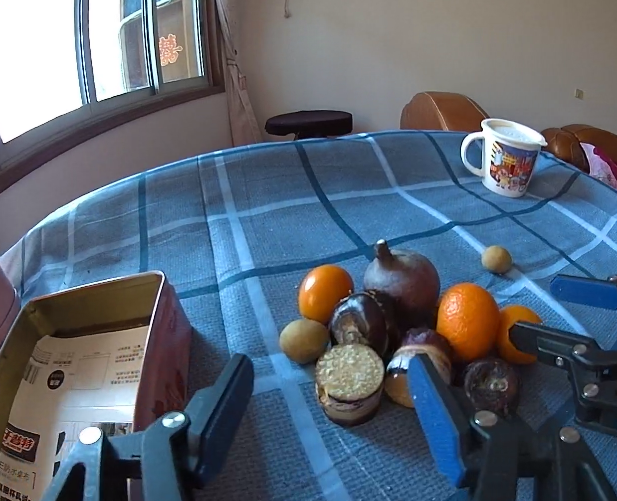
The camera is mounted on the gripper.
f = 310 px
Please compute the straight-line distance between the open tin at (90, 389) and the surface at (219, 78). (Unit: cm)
233.5 centimeters or so.
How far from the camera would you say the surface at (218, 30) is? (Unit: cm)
That's 173.9 centimeters.
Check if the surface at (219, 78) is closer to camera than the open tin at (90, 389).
Nope.
